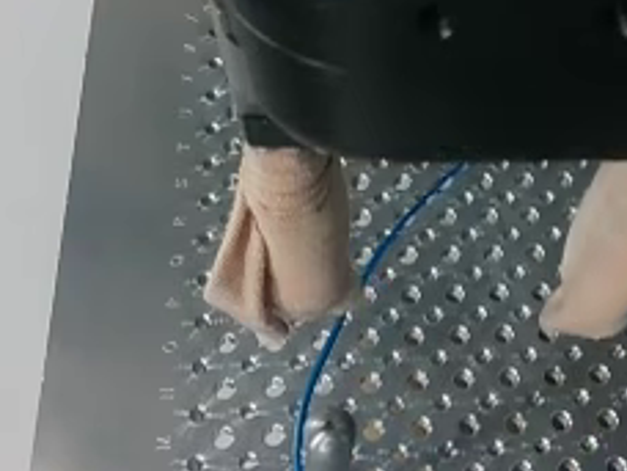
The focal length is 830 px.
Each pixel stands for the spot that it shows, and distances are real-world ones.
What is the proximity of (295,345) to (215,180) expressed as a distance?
0.091m

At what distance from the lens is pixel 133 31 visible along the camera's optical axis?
0.441m

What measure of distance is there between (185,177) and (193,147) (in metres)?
0.017

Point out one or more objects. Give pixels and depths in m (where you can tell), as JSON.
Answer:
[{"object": "grey post", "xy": [331, 442], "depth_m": 0.183}, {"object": "blue cable", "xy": [334, 334]}]

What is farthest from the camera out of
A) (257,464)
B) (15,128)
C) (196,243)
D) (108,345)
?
(15,128)

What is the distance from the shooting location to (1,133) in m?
0.419

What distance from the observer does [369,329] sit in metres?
0.360

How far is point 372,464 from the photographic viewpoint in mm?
334

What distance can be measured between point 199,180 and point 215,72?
0.064m

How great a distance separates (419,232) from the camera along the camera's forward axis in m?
0.382

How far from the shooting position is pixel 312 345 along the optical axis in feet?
1.171

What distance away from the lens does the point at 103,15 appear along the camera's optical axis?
44.5cm

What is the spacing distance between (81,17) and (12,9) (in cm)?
3.5

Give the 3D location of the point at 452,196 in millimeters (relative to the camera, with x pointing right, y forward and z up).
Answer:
(66, 391, 18)

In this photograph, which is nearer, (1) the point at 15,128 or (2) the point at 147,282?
(2) the point at 147,282

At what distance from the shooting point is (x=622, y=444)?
13.18 inches

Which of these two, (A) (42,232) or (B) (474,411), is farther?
(A) (42,232)

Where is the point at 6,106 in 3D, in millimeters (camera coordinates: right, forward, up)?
(-147, 427, 63)
